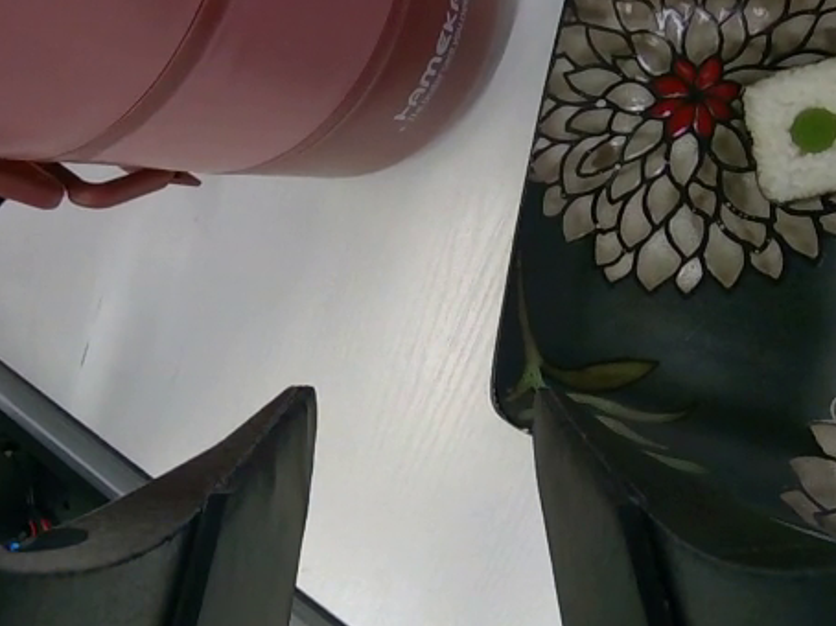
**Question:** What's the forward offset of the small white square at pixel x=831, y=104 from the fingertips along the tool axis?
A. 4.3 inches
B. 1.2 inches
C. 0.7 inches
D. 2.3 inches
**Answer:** A

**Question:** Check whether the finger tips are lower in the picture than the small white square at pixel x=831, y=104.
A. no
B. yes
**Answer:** B

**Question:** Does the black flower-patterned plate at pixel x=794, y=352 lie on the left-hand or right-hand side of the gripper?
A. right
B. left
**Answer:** A

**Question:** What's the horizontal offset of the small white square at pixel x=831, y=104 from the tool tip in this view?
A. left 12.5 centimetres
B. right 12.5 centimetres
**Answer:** B

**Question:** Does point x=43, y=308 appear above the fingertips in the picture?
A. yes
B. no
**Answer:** A

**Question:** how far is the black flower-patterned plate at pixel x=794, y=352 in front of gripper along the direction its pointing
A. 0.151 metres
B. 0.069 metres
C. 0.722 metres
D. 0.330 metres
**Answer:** B

